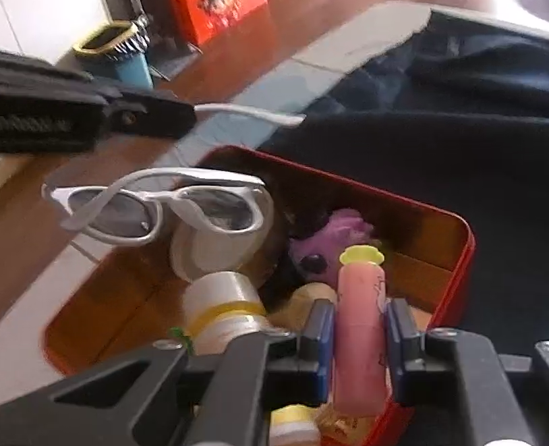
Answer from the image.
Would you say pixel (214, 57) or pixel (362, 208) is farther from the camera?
pixel (214, 57)
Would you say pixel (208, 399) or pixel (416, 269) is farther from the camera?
pixel (416, 269)
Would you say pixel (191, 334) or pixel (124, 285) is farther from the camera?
pixel (124, 285)
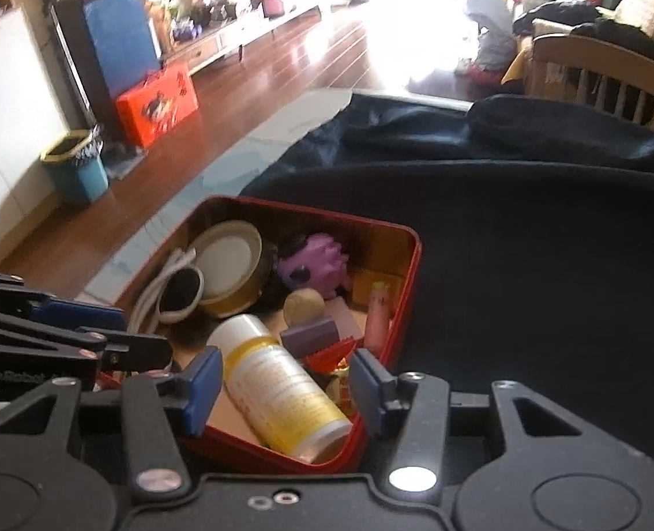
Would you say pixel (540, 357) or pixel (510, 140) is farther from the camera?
pixel (510, 140)
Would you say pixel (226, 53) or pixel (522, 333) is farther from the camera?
pixel (226, 53)
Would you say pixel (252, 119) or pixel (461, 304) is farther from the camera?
pixel (252, 119)
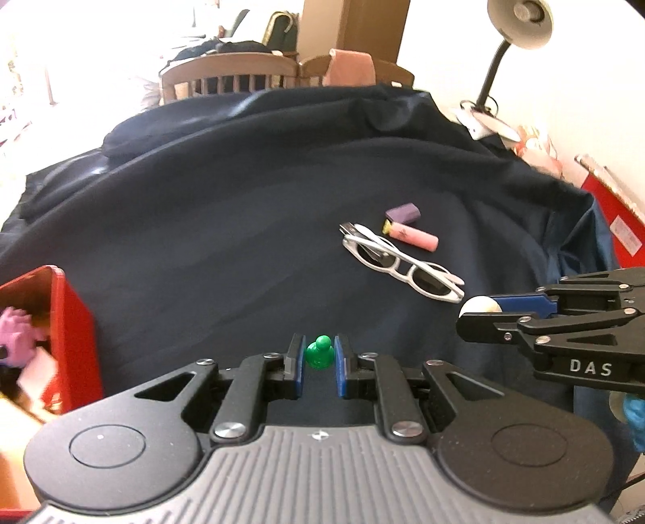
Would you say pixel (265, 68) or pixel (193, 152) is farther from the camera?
pixel (265, 68)
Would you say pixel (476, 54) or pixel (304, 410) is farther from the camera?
pixel (476, 54)
